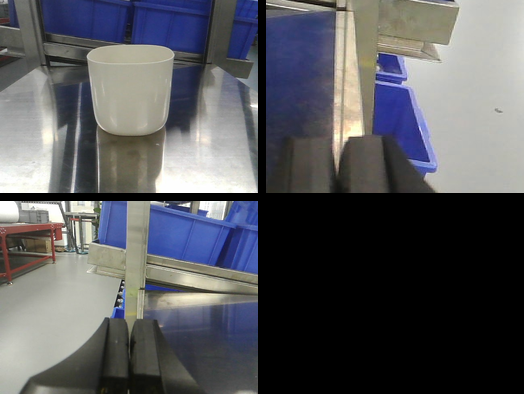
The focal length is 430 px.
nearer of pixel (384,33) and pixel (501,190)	Pixel (384,33).
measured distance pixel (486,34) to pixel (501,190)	1.6 metres.
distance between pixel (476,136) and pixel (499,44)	1.1 metres.
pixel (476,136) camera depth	2.0 metres.
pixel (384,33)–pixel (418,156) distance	0.5 metres.
